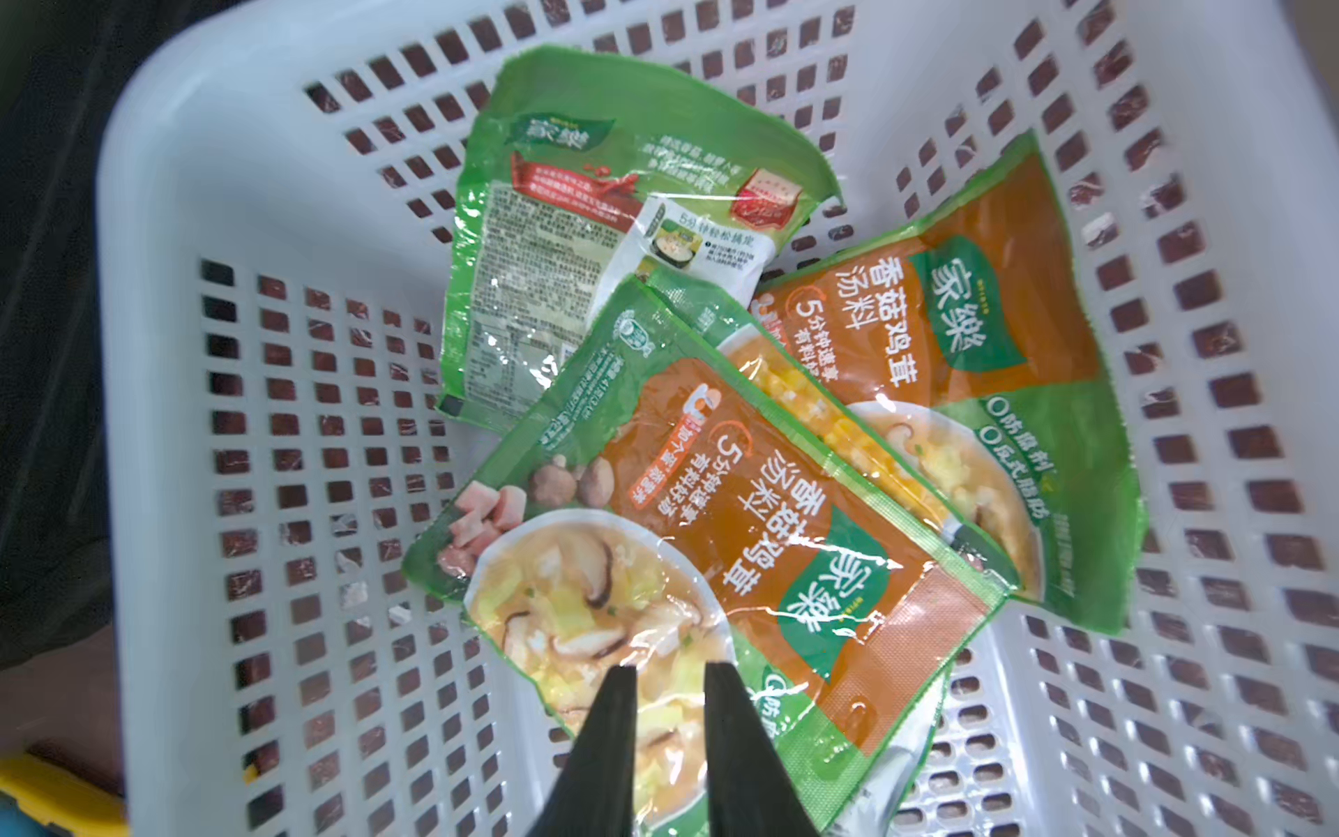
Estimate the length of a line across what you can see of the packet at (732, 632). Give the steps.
Physical size: about 15.4 cm
Edges: (503, 440), (878, 754)
Size in the image = sqrt((878 - 503)^2 + (754 - 440)^2) = 489 px
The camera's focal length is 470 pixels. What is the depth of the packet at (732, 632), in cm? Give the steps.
Distance from the camera = focal length * physical size / size in the image = 470 * 15.4 / 489 = 14.8 cm
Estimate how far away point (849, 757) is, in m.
0.141
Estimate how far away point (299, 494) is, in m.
0.142
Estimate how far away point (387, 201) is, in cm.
16.9
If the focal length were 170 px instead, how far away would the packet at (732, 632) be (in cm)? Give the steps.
Distance from the camera = focal length * physical size / size in the image = 170 * 15.4 / 489 = 5.4 cm
